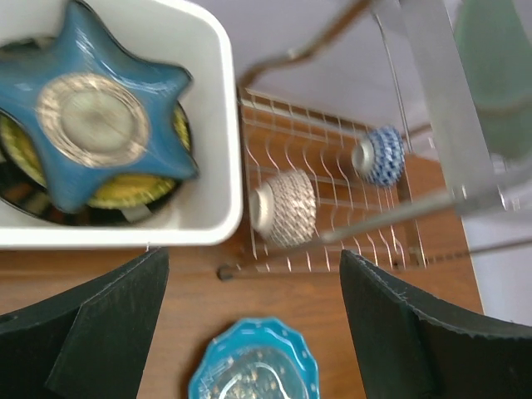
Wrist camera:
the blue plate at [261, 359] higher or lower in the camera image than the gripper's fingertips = lower
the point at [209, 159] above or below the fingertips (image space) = above
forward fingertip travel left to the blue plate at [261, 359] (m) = 0.056
